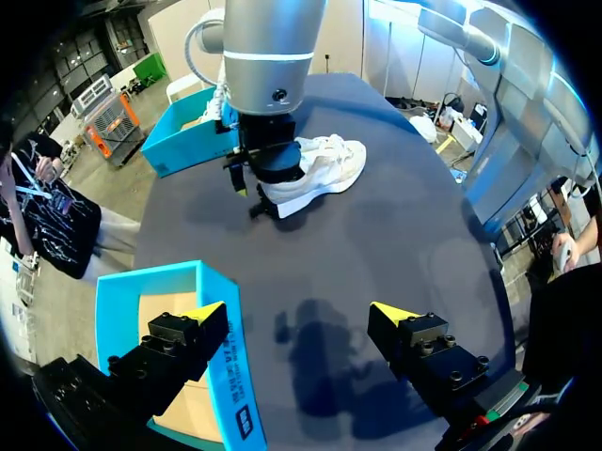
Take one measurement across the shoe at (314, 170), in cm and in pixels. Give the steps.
True size ≈ 13.8 cm
Edge pixels: (299, 137), (325, 194)
Size in pixels = sqrt((325 - 299)^2 + (194 - 137)^2) = 63 px
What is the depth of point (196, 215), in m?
0.47
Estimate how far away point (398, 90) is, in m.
1.86
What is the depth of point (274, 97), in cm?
17.4
